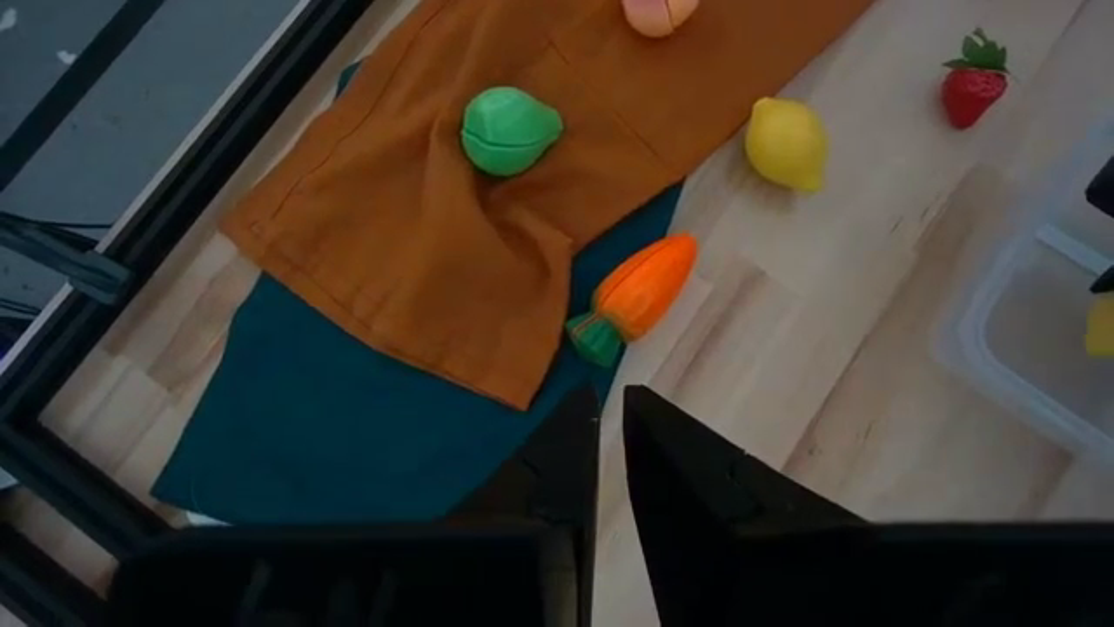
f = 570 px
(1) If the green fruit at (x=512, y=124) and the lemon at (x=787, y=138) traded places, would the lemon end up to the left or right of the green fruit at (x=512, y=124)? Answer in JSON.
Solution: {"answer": "left"}
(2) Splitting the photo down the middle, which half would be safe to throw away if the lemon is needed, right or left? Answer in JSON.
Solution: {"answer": "left"}
